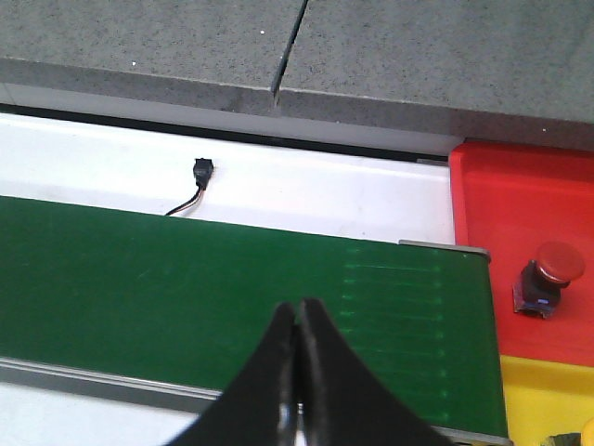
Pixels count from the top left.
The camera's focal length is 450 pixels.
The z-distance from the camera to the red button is 37.4 cm.
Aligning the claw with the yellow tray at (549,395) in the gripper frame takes 20.7 cm right and 20.1 cm down.
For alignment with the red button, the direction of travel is right.
